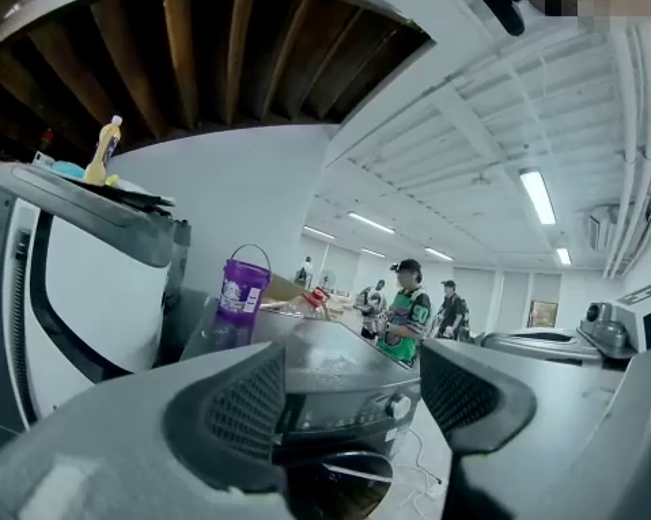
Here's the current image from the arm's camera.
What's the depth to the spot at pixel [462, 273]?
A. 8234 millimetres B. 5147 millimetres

B

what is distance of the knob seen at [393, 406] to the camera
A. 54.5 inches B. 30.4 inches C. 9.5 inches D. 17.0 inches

D

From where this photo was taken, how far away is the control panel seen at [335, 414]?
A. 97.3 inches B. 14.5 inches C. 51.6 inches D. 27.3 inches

B

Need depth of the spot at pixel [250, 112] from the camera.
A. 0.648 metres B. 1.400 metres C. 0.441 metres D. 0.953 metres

B

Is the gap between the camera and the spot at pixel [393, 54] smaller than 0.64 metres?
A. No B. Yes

A

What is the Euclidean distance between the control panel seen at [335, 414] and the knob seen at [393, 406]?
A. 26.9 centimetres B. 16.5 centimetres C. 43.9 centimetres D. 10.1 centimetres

B

